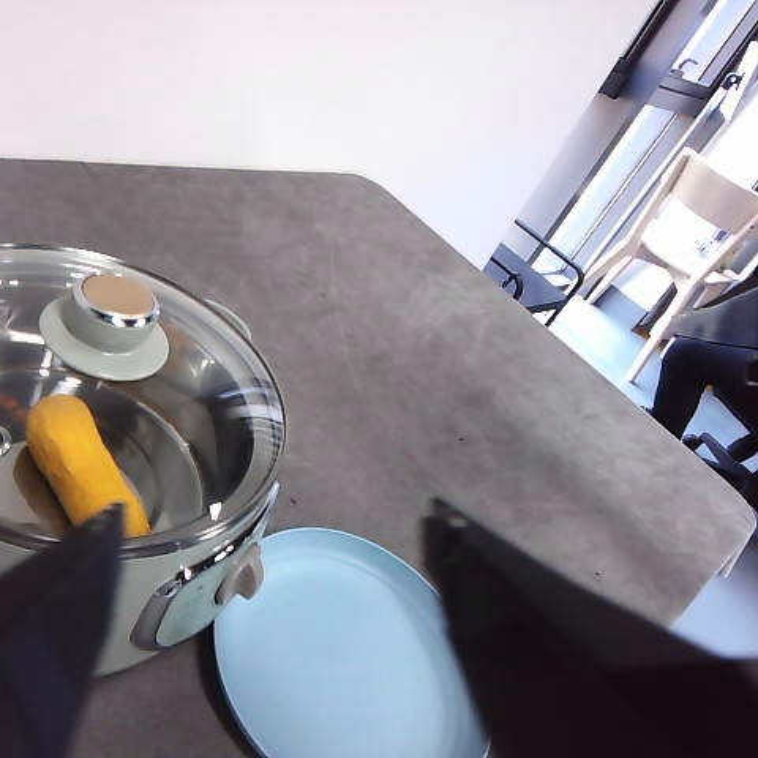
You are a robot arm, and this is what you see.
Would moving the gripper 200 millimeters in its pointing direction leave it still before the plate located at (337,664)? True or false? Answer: True.
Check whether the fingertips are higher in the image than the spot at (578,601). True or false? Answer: True.
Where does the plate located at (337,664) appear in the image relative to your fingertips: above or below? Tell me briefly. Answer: In the image, the plate located at (337,664) is below the fingertips.
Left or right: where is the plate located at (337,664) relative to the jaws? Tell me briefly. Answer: Relative to the gripper, the plate located at (337,664) is on the right.
